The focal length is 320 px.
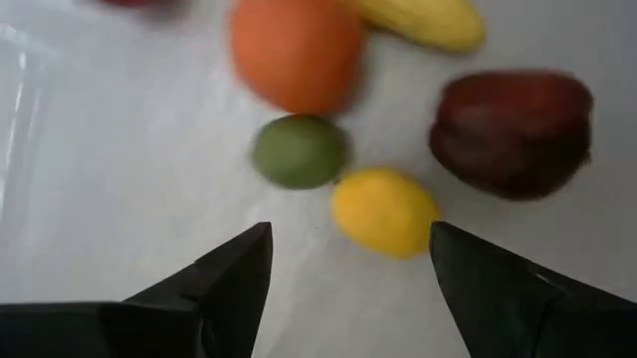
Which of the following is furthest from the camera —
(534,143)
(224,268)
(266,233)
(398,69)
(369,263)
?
(369,263)

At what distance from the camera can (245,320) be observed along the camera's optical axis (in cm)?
8.1

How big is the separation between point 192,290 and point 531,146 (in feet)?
0.466

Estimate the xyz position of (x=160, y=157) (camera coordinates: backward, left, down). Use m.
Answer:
(-0.243, 0.122, -0.018)

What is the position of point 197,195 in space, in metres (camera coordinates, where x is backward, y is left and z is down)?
(-0.242, 0.093, 0.010)

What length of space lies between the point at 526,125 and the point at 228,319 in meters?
0.138

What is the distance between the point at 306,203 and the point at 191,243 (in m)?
0.097

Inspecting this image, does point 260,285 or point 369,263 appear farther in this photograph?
point 369,263

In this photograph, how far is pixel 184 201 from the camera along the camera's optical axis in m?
0.245

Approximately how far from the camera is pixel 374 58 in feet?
0.684

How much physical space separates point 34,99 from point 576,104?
1.177 ft

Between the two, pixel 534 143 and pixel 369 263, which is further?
pixel 369 263

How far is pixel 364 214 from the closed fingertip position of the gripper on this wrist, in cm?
6.3

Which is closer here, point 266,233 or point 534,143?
point 266,233

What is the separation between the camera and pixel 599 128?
0.634 ft

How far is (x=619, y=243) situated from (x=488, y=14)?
16.5 centimetres

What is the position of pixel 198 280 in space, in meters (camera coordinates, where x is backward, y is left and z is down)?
(-0.066, 0.025, 0.020)

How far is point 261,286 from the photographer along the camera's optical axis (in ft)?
0.302

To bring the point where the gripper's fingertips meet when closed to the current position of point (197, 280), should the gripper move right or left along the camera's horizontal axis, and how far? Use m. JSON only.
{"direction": "left", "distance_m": 0.036}

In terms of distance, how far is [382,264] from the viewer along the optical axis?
0.227m

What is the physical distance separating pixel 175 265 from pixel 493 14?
28.3 centimetres

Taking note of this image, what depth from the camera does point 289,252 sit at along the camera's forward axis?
23.7 cm

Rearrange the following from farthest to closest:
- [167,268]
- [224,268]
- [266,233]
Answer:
[167,268] → [266,233] → [224,268]

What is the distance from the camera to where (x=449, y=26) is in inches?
6.57

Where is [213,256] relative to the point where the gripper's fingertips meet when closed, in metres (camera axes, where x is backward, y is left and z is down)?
(0.030, 0.037, -0.001)

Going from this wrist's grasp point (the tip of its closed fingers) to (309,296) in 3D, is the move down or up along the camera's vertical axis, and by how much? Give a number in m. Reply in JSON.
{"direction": "down", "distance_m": 0.066}

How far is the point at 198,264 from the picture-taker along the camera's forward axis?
0.075m
